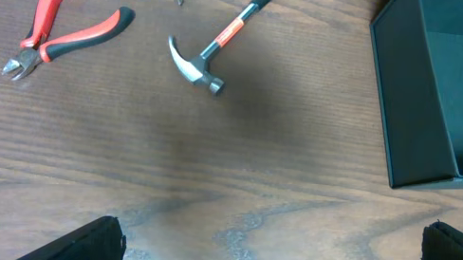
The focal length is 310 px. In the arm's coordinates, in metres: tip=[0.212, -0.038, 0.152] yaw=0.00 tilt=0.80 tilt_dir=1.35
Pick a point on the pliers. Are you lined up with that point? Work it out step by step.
Pliers: at (39, 51)
Going straight down, the gripper lands at: (228, 231)
Error right in the picture: about -0.163 m
Error up in the picture: about 0.138 m
Picture right, in the arm's axes = (cos(yaw), sin(yaw)) = (cos(0.00), sin(0.00)) = (1.000, 0.000)
Picture up, in the arm's axes = (-sin(yaw), cos(yaw)) = (0.000, 1.000)
Move = error right * picture right + error up * picture up = -0.163 * (1.000, 0.000) + 0.138 * (0.000, 1.000) = (-0.163, 0.138) m
Goal = tip + move = (0.212, -0.038) + (-0.163, 0.138) = (0.049, 0.100) m
Length of the move = sqrt((-0.163)^2 + 0.138^2) = 0.214 m
Lined up (within 0.02 m)? 0.214 >= 0.02, so no
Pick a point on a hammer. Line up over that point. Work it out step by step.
Hammer: at (193, 68)
Going straight down, the gripper lands at: (228, 231)
Error right in the picture: about -0.040 m
Error up in the picture: about 0.135 m
Picture right, in the arm's axes = (cos(yaw), sin(yaw)) = (cos(0.00), sin(0.00)) = (1.000, 0.000)
Picture up, in the arm's axes = (-sin(yaw), cos(yaw)) = (0.000, 1.000)
Move = error right * picture right + error up * picture up = -0.040 * (1.000, 0.000) + 0.135 * (0.000, 1.000) = (-0.040, 0.135) m
Goal = tip + move = (0.212, -0.038) + (-0.040, 0.135) = (0.172, 0.097) m
Length of the move = sqrt((-0.040)^2 + 0.135^2) = 0.141 m
Already lined up (within 0.02 m)? 0.141 >= 0.02, so no
